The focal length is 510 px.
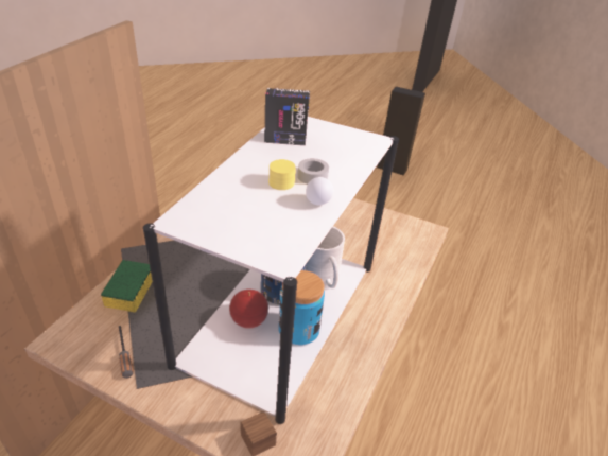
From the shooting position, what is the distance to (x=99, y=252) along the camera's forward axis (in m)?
1.49

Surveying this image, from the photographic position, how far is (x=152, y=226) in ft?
2.24

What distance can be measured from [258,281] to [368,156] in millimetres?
355

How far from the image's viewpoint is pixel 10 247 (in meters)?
1.18

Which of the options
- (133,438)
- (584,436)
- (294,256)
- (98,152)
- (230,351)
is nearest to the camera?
(294,256)

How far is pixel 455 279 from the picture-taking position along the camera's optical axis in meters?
2.31

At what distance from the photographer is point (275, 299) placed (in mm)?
985

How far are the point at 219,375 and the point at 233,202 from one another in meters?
0.32

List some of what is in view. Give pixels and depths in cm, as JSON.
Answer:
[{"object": "sponge", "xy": [127, 286], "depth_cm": 96.6}, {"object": "ball", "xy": [319, 191], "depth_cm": 71.8}, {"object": "cylinder", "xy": [281, 174], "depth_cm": 75.2}, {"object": "screwdriver", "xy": [124, 358], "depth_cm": 85.6}]

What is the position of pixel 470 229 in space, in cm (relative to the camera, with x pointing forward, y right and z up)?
(260.5, 82.0, -1.0)

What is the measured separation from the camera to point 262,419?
765 millimetres

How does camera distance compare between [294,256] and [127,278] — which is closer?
[294,256]

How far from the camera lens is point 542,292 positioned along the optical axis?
228.5cm

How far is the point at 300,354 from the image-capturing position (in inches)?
35.77

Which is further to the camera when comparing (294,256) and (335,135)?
(335,135)

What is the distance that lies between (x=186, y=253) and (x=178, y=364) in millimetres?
302

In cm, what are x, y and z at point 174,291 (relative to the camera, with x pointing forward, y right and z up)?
(101.7, -26.3, -12.8)

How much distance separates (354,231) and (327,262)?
23.8 centimetres
